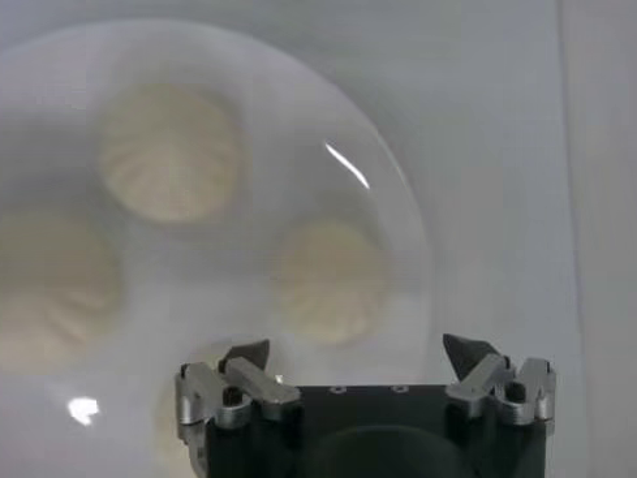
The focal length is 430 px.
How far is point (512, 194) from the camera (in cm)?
38.1
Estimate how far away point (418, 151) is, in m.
0.342
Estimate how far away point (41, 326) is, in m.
0.230
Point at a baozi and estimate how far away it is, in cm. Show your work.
Position in the image: (330, 281)
Edges: (320, 219), (345, 342)
Span in the image = √((345 - 320)² + (342 - 219)²) = 126 px
Physical span ≈ 8.8 cm
Depth = focal length × physical span / span in the image = 430 × 8.8 / 126 = 30.0 cm
